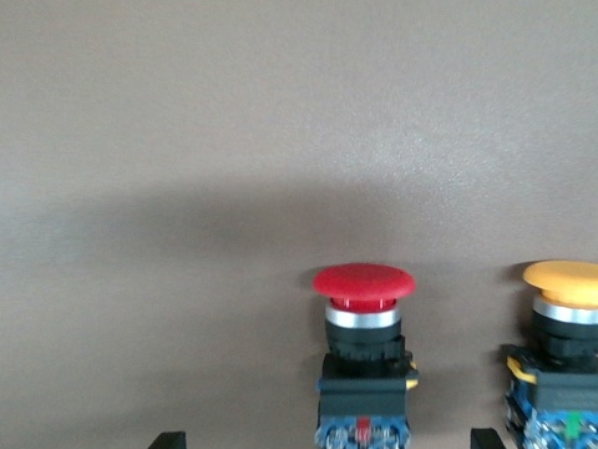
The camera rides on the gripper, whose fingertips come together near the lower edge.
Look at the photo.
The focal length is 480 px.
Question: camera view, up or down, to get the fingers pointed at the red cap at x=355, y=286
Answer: Up.

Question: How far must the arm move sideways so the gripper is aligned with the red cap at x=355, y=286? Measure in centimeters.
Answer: Right: 0.9 centimetres.

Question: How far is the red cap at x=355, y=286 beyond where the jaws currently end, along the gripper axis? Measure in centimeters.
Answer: 1.8 centimetres.

